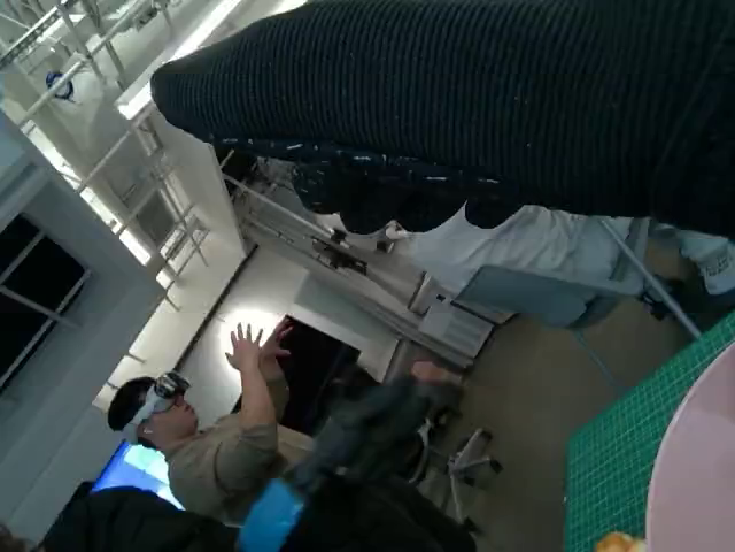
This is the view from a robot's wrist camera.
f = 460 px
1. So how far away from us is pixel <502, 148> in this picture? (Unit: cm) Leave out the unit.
7.1
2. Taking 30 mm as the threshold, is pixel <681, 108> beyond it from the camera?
Yes
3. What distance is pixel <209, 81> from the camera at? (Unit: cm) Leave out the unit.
8.4
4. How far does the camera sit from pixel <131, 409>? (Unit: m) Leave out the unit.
1.155
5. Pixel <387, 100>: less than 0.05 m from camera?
No
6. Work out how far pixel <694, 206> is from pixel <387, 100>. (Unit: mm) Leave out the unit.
47
